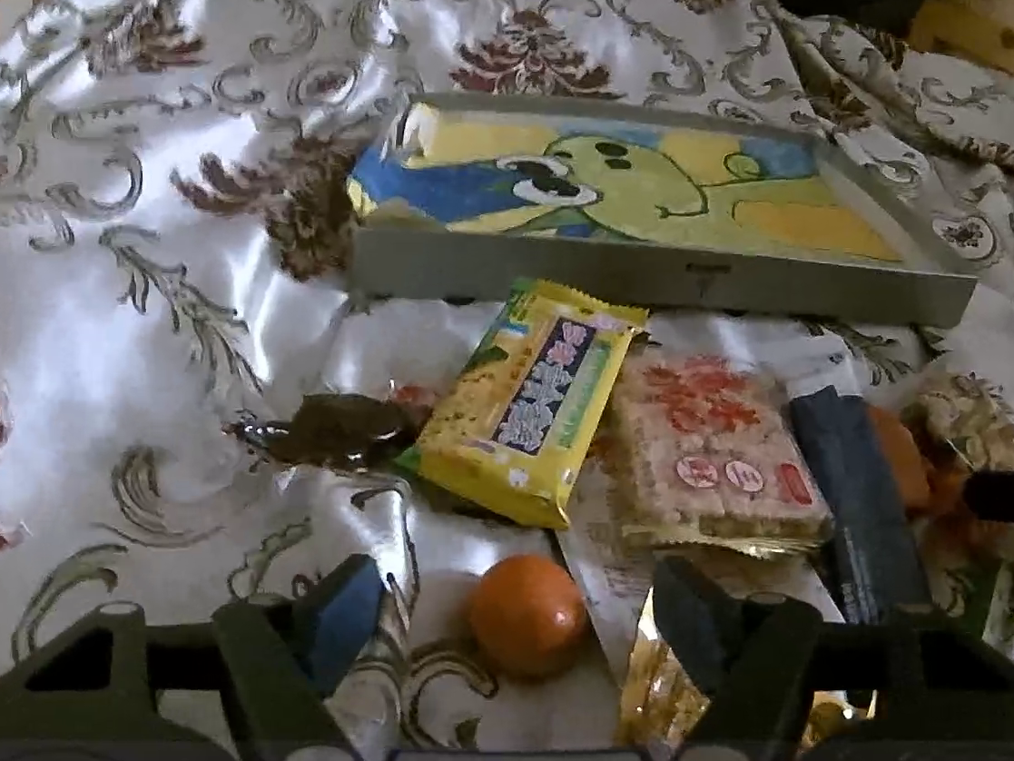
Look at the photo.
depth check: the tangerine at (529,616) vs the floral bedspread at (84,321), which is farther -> The floral bedspread
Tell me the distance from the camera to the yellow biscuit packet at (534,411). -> Approximately 0.232 m
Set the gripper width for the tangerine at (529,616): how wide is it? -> Approximately 0.033 m
